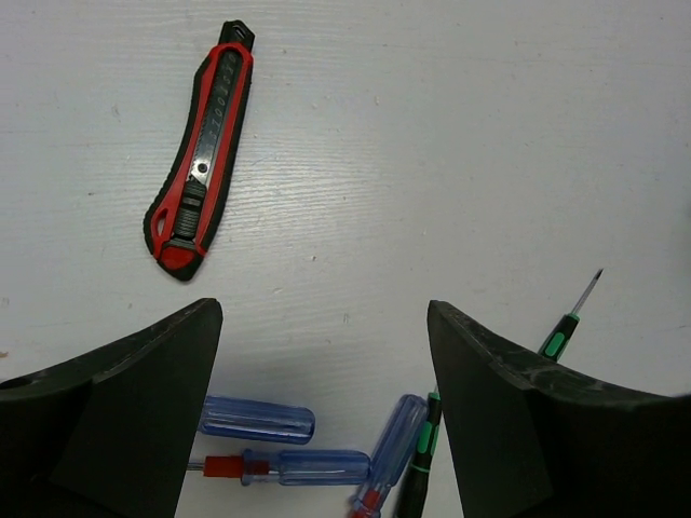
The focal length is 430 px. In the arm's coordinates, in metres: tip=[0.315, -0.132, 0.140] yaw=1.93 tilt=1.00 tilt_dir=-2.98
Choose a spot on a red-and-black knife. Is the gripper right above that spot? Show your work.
Red-and-black knife: pixel (184, 216)
Spot straight below the gripper: (273, 306)
Error right in the image ≈ -0.054 m
Error up in the image ≈ 0.051 m
Image right, in the arm's axes = (cos(yaw), sin(yaw)) = (cos(1.93), sin(1.93)) = (-0.352, 0.936)
Image up, in the arm's axes = (-sin(yaw), cos(yaw)) = (-0.936, -0.352)
Move = error right · image right + error up · image up = -0.054 · (-0.352, 0.936) + 0.051 · (-0.936, -0.352) = (-0.029, -0.068) m
Goal = tip + move = (0.315, -0.132) + (-0.029, -0.068) = (0.286, -0.200) m
Distance to move = √((-0.029)² + (-0.068)²) = 0.074 m
Lined up (within 0.02 m)? 0.074 ≥ 0.02, so no
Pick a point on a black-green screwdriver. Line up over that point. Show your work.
Black-green screwdriver: pixel (555, 344)
Spot straight below the gripper: (273, 306)
Error right in the image ≈ 0.208 m
Error up in the image ≈ -0.028 m
Image right, in the arm's axes = (cos(yaw), sin(yaw)) = (cos(1.93), sin(1.93)) = (-0.352, 0.936)
Image up, in the arm's axes = (-sin(yaw), cos(yaw)) = (-0.936, -0.352)
Move = error right · image right + error up · image up = 0.208 · (-0.352, 0.936) + (-0.028) · (-0.936, -0.352) = (-0.047, 0.205) m
Goal = tip + move = (0.315, -0.132) + (-0.047, 0.205) = (0.268, 0.073) m
Distance to move = √((-0.047)² + 0.205²) = 0.210 m
Lined up already (within 0.02 m)? 0.210 ≥ 0.02, so no
